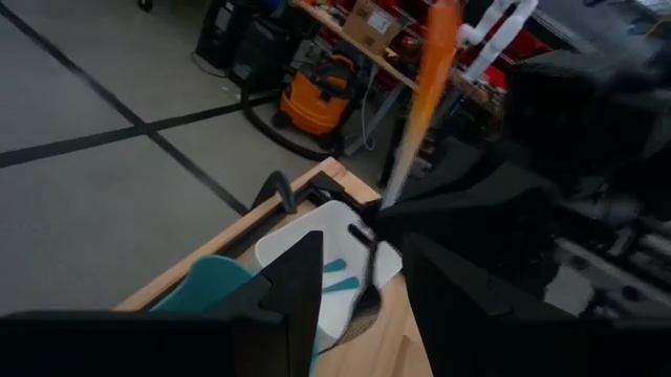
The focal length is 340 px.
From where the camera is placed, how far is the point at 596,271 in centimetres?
14.7

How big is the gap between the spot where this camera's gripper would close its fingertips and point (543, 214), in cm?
9.0

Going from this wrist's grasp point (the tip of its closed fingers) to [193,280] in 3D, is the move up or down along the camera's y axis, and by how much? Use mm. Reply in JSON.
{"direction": "down", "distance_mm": 64}

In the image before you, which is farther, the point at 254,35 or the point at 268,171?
the point at 254,35

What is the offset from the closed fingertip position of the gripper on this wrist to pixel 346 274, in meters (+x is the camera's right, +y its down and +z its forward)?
(0.003, 0.105, 0.396)

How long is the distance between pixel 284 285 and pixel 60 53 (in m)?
2.491

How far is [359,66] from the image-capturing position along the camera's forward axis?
2624mm

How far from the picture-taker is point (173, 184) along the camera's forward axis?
1.605 m

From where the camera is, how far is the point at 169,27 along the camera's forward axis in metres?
2.779

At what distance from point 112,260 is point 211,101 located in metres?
1.412

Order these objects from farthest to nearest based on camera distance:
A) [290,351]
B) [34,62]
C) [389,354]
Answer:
[34,62]
[389,354]
[290,351]

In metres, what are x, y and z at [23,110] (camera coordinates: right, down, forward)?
(-1.385, -0.357, 1.481)

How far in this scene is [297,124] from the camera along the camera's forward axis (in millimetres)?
2522

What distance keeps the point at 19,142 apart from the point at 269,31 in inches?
64.98

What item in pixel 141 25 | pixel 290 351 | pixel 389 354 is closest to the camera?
pixel 290 351

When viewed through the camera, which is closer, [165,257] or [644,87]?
[644,87]

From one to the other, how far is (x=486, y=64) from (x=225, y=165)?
1.698 m

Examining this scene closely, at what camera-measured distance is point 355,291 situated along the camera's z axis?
0.490 metres

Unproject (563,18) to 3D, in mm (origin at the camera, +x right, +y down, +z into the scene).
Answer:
(2259, -1734, 3357)

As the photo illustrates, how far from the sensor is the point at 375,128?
3.013 metres

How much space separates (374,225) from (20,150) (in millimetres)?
1752

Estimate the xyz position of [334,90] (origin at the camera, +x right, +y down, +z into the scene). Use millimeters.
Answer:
(-19, -701, 2358)

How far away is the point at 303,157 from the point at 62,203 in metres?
1.406

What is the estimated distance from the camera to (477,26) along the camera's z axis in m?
2.060

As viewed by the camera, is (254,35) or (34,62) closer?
(34,62)

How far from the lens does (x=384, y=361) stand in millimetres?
439

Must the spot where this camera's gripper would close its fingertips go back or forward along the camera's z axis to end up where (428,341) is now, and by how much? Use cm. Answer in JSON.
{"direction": "back", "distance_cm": 2.4}
